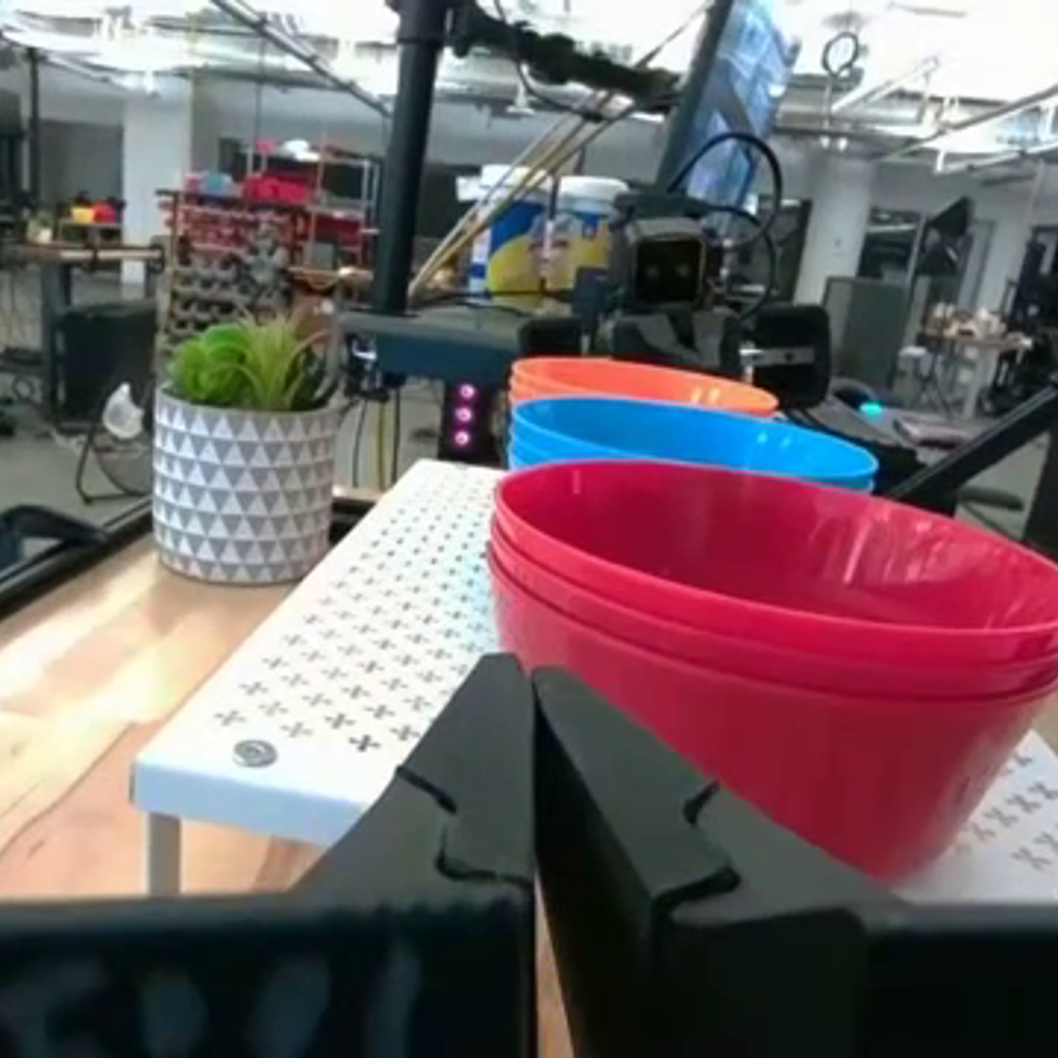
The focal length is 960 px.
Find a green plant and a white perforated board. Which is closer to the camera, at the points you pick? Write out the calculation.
Green plant: at (251, 368), depth: about 68.3 cm
White perforated board: at (271, 762), depth: about 20.4 cm
Depths: 20.4 < 68.3
Closer to the camera: white perforated board
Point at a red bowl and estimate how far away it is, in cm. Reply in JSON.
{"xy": [792, 562], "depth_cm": 25.1}
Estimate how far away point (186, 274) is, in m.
4.604
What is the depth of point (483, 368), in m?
1.171
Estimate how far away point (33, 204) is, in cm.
419.1
